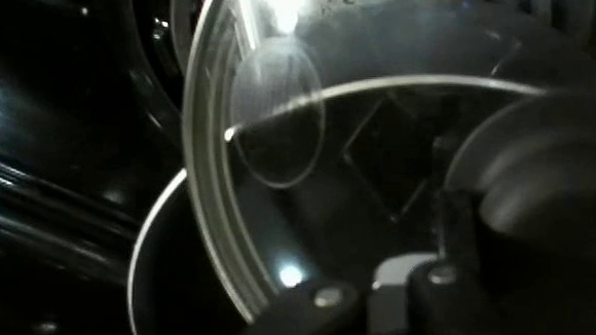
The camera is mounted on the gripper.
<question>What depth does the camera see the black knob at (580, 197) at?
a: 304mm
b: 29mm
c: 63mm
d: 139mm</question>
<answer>d: 139mm</answer>
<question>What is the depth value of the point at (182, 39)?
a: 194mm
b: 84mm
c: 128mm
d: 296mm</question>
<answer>d: 296mm</answer>
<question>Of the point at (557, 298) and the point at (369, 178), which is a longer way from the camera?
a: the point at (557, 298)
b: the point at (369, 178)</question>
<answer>b: the point at (369, 178)</answer>
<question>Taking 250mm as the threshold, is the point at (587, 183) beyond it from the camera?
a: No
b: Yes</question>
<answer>a: No</answer>
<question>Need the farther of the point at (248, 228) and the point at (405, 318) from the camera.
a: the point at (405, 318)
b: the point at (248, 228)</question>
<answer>b: the point at (248, 228)</answer>
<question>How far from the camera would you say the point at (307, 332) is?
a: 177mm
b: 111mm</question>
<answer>b: 111mm</answer>
